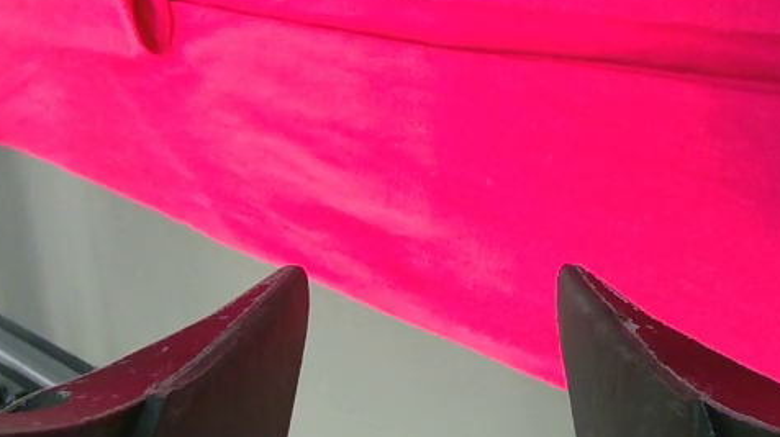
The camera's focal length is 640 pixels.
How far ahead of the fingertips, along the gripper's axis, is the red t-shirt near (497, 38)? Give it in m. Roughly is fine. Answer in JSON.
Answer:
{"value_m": 0.11}
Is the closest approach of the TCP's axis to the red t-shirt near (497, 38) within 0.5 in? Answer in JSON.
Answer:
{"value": false}
